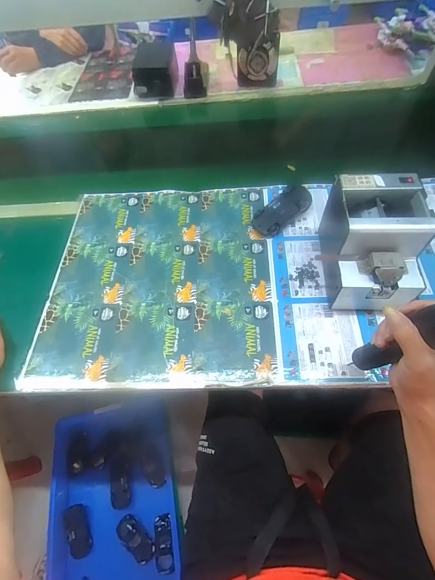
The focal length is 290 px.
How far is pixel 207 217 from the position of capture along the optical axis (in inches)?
25.61

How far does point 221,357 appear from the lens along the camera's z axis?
483 mm

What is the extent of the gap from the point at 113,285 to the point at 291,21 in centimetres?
153.4

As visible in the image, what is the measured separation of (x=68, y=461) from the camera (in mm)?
979

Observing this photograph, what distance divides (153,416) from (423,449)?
2.858 feet

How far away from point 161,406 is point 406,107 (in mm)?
1348

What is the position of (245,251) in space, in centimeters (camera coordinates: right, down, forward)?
(5.7, -7.9, 59.6)

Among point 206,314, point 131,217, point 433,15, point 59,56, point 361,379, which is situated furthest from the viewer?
point 59,56

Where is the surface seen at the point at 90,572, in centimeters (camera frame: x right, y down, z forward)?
(-37.8, 83.8, 85.3)

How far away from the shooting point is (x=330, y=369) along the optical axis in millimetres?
459

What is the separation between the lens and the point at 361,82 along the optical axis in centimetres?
89.1

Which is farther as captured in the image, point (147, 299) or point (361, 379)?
point (147, 299)

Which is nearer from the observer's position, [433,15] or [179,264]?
[179,264]

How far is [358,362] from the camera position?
405 mm

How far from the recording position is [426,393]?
299 mm

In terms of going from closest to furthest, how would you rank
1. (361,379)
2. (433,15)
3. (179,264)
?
(361,379) < (179,264) < (433,15)

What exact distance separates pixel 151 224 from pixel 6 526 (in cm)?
53.4

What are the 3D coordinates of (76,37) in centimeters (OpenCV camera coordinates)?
(-51.3, -91.6, 108.5)

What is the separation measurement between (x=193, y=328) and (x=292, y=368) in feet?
0.59

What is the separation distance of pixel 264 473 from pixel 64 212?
0.70m

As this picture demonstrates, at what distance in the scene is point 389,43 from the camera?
38.80 inches

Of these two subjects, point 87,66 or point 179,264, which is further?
point 87,66

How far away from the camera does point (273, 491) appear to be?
1.633 feet
